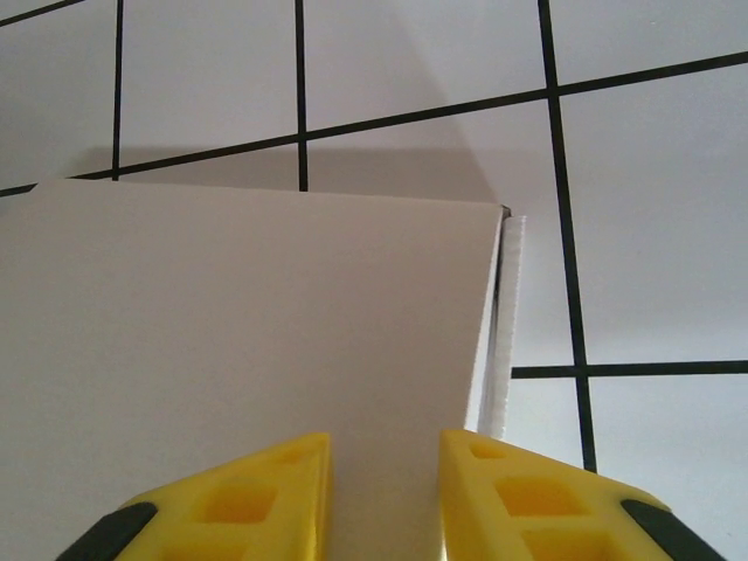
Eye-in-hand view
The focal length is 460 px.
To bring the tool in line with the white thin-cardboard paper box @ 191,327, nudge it left.
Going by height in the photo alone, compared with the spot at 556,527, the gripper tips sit higher.
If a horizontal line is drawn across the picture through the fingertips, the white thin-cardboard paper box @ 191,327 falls above it.
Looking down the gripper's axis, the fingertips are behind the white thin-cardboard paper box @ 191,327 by 1.5 in.
